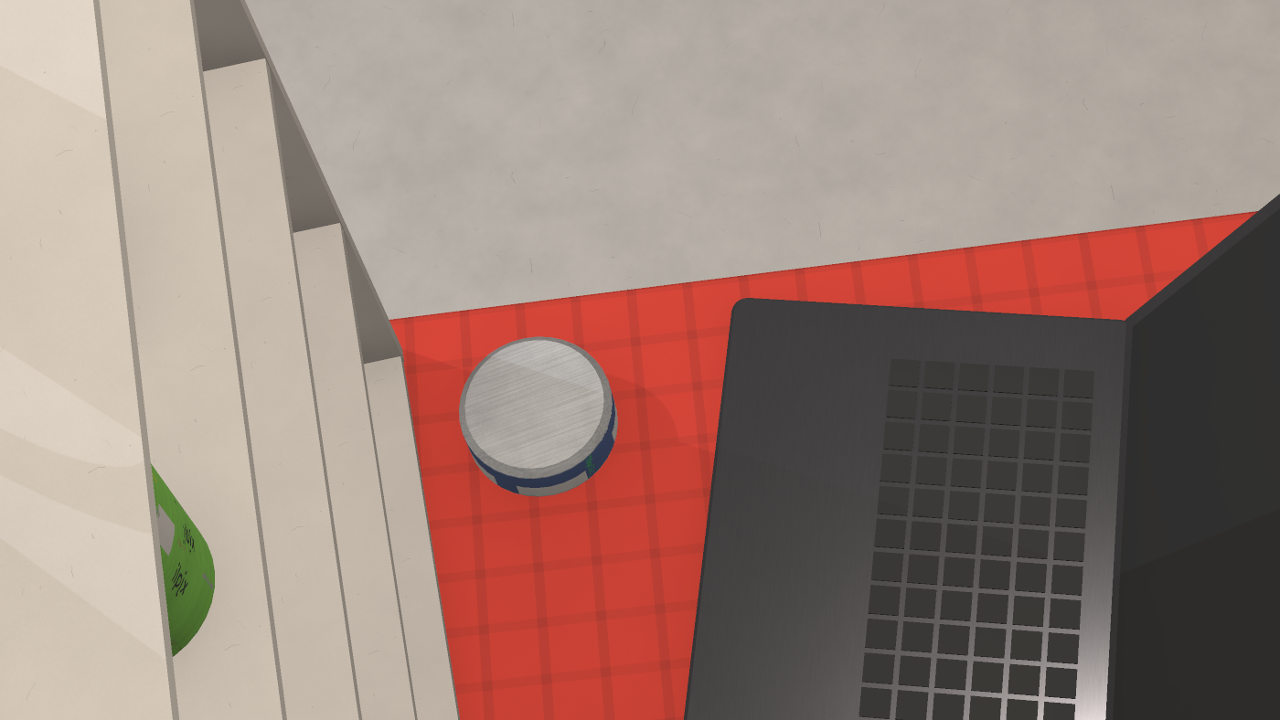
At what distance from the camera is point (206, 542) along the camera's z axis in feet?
3.185

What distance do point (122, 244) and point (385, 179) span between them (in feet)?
5.287

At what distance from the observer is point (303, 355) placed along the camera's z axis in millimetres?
1190

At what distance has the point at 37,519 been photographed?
0.808 m

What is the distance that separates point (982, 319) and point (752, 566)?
19.2cm

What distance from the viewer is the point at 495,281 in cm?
239.7

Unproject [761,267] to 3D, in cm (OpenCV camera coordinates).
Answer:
(10.5, -8.1, 237.4)

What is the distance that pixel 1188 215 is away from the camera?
234.9cm

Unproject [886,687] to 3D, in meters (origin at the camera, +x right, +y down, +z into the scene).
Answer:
(0.129, 0.172, 1.434)

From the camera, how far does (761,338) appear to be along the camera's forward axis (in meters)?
1.526

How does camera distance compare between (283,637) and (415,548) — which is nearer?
(283,637)

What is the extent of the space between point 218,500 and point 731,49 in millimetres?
1538

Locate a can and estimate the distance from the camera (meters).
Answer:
[538, 416], 1.496 meters

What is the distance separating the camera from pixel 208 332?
3.327ft

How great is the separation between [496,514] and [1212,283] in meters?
0.408

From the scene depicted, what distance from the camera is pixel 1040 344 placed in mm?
1506

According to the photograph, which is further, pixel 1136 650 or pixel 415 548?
pixel 415 548
